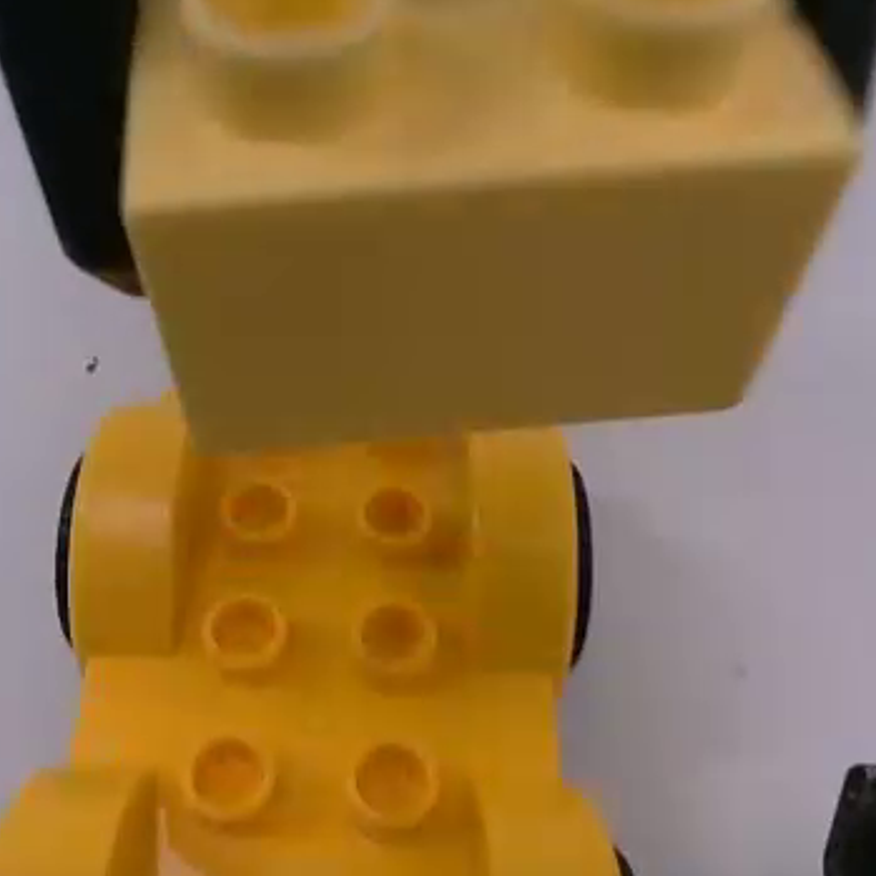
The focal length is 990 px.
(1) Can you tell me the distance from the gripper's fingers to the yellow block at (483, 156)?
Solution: 70 mm, roughly.
